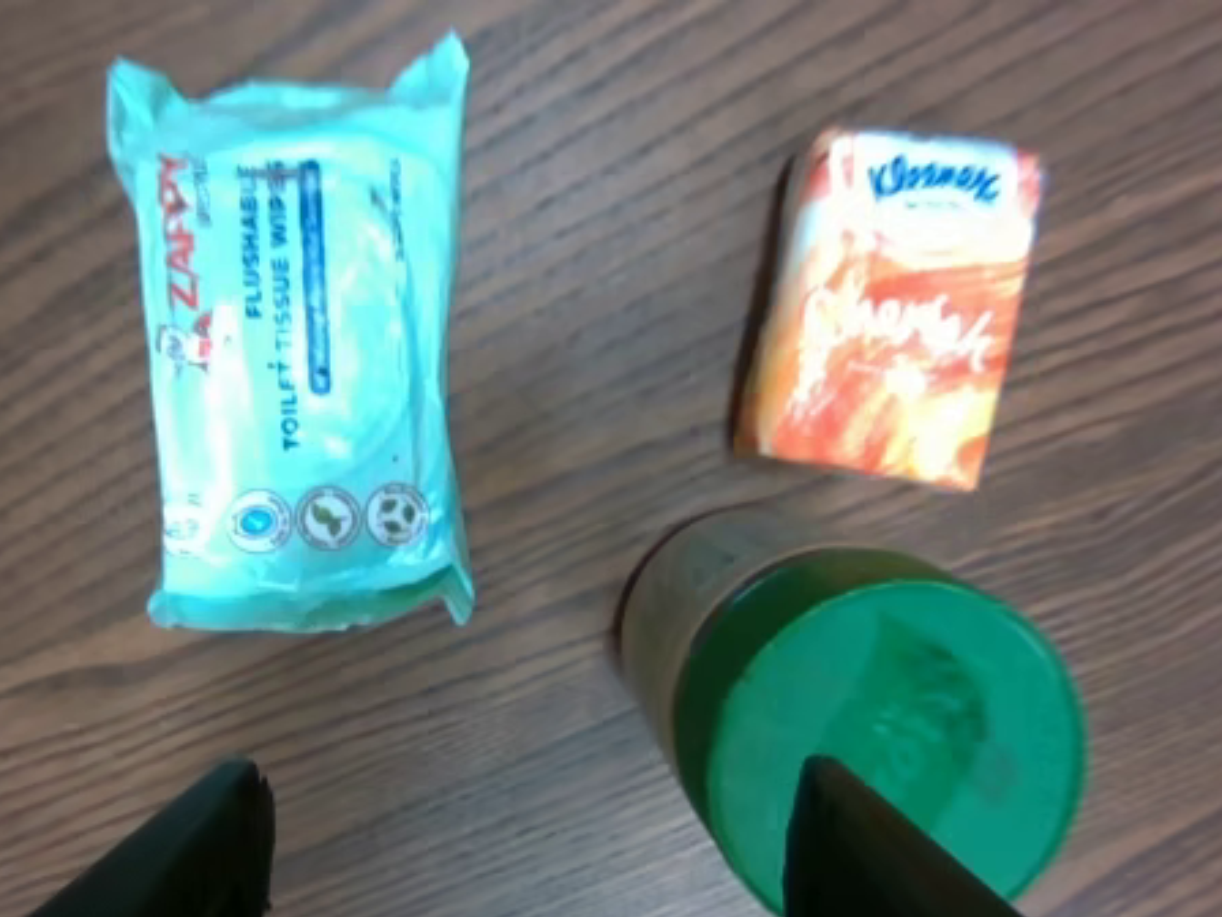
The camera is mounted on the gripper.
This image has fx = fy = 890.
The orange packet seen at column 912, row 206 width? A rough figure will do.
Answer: approx. 5cm
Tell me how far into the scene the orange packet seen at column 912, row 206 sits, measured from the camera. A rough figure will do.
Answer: approx. 19cm
